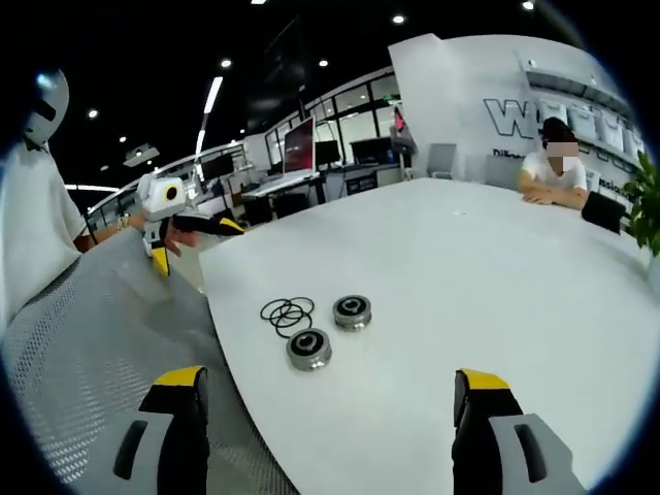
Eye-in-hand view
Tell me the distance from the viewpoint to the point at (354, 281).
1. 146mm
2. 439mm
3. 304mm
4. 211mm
3
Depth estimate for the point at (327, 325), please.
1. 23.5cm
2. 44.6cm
1
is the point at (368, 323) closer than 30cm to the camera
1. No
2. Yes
2
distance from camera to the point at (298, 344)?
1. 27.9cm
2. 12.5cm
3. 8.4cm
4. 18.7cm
4
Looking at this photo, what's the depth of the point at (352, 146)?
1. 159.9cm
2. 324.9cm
2
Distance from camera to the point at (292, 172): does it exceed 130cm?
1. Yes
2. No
2
